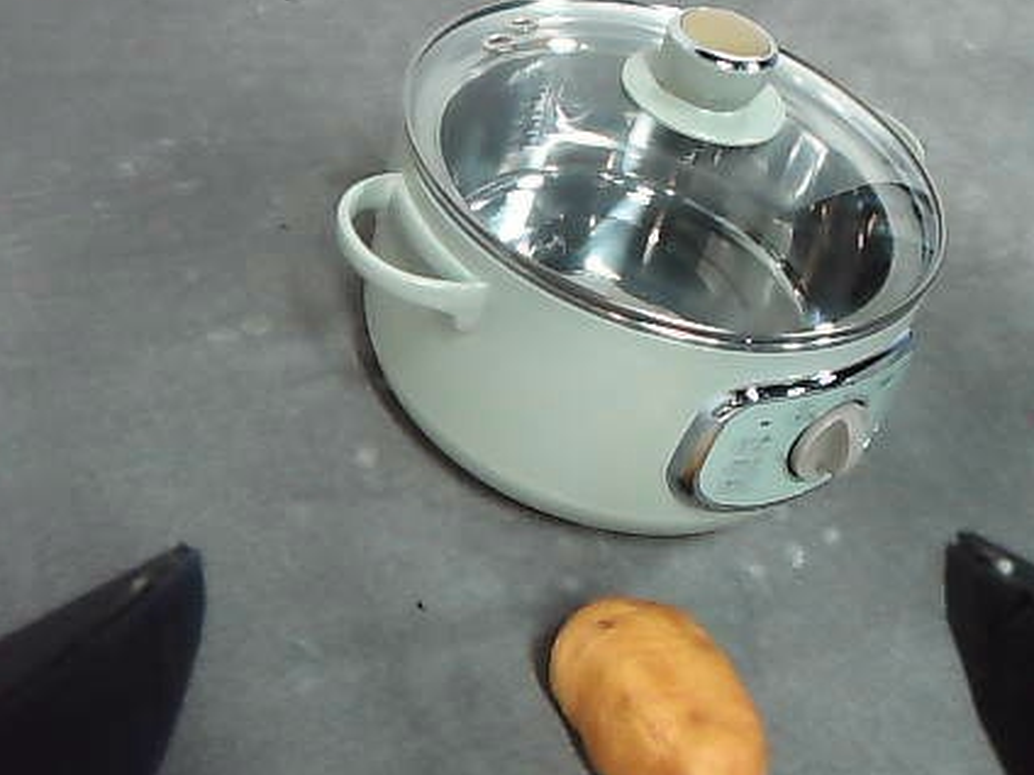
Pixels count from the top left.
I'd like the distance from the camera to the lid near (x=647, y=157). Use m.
About 0.449 m from the camera.

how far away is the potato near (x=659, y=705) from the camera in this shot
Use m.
0.377 m or so.

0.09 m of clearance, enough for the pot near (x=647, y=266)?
no

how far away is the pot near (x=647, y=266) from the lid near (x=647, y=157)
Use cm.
My estimate is 11.7 cm.

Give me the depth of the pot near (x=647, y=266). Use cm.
56.0 cm.

